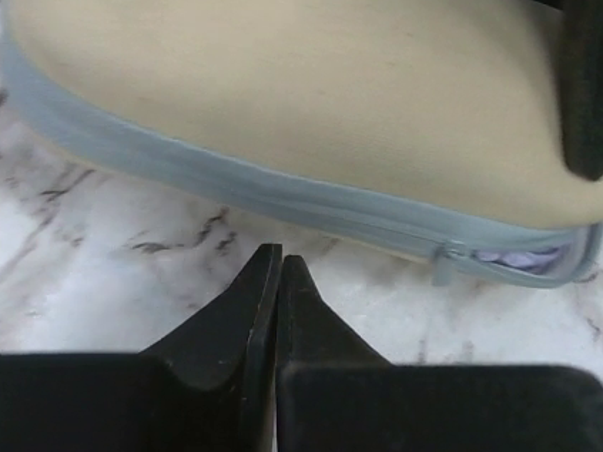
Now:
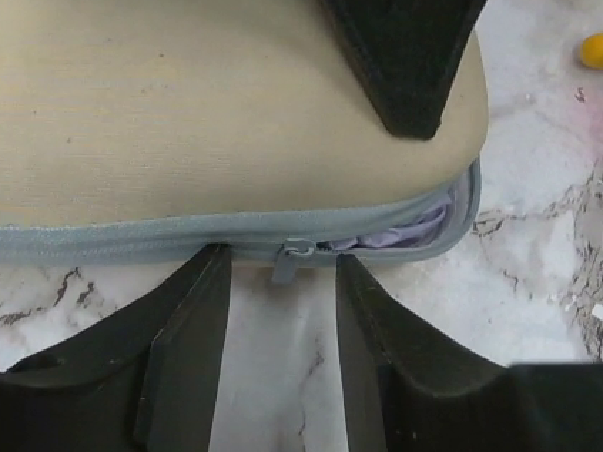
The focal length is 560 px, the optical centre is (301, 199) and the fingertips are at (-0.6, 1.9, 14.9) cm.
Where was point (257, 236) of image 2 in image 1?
[428, 230]
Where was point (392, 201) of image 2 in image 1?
[542, 229]
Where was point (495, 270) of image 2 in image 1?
[582, 316]
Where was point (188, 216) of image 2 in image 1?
[384, 194]
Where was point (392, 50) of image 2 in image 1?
out of view
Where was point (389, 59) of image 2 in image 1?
out of view
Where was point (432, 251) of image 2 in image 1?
[552, 283]
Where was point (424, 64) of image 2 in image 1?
out of view
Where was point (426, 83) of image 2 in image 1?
out of view
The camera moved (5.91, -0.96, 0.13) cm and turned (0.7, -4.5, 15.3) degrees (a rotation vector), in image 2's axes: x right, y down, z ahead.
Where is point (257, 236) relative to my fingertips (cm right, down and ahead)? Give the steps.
Match in image 1: (428, 230)
Lens distortion: small
Without the rotation = (428, 230) rotated by (-0.7, 4.5, -15.3) degrees = (479, 196)
Disparity in x = 479 - 257 = 222 px
Pixels from centre = 479 - 301 = 178 px
Depth = (focal length · move right - pixels from centre · move ahead) / disparity = (560 · 5.91 - 178 · 0.13) / 222 = (3309.6 - 23.14) / 222 = 3286.46 / 222 = 14.8 cm
Right of the camera = (x - centre x) · depth / focal length = (257 - 301) · 14.8 / 560 = -1.2 cm
Down from the camera = (y - centre y) · depth / focal length = (236 - 199) · 14.8 / 560 = 1.0 cm
Offset = (right, down, depth) - fingertips = (-1.2, 1.0, 14.8) - (-0.6, 1.9, 14.9) = (-0.6, -0.9, -0.1) cm
Between the fingers? maybe
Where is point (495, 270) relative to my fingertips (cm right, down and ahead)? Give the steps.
Match in image 1: (582, 316)
Lens distortion: small
Without the rotation = (582, 316) rotated by (-0.7, 4.5, -15.3) degrees = (663, 240)
Disparity in x = 663 - 495 = 168 px
Pixels from centre = 663 - 301 = 362 px
Depth = (focal length · move right - pixels from centre · move ahead) / disparity = (560 · 5.91 - 362 · 0.13) / 168 = (3309.6 - 47.06) / 168 = 3262.54 / 168 = 19.4 cm
Right of the camera = (x - centre x) · depth / focal length = (495 - 301) · 19.4 / 560 = 6.7 cm
Down from the camera = (y - centre y) · depth / focal length = (270 - 199) · 19.4 / 560 = 2.5 cm
Offset = (right, down, depth) - fingertips = (6.7, 2.5, 19.4) - (-0.6, 1.9, 14.9) = (7.3, 0.6, 4.5) cm
Between the fingers? no
